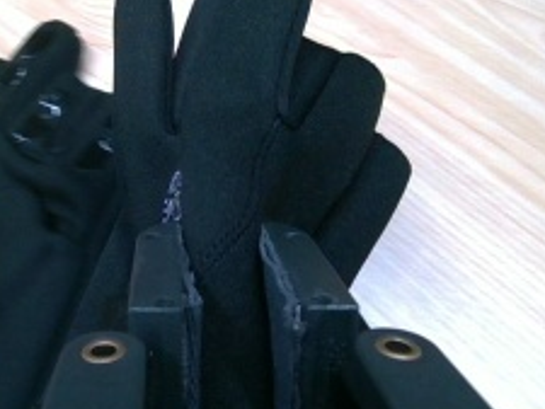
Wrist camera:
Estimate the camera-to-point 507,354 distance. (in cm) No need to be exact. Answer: 18
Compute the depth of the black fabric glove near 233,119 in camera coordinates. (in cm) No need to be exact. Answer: 11
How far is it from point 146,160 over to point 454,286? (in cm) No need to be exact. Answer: 12
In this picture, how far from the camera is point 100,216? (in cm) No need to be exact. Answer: 18
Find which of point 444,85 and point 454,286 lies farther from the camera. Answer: point 444,85
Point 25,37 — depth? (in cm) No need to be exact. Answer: 25
